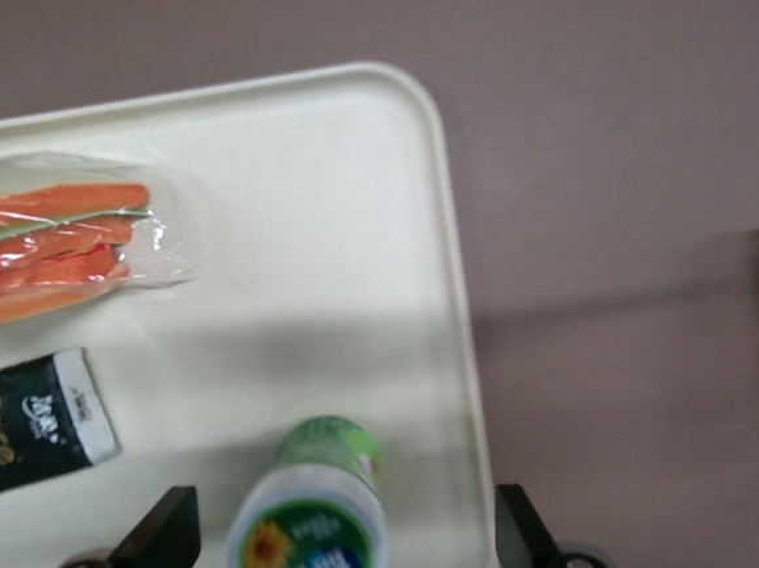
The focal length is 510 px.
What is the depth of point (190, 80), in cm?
23.5
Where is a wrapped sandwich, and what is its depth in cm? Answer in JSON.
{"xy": [57, 249], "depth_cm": 19.4}
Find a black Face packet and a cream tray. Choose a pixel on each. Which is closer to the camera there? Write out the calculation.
Black Face packet: pixel (29, 425), depth ~ 21.5 cm
Cream tray: pixel (324, 225), depth ~ 23.9 cm
Depths: 21.5 < 23.9
Closer to the camera: black Face packet
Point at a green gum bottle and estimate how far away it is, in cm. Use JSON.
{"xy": [312, 526], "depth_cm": 15.7}
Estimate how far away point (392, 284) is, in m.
0.242
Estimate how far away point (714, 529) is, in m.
0.259
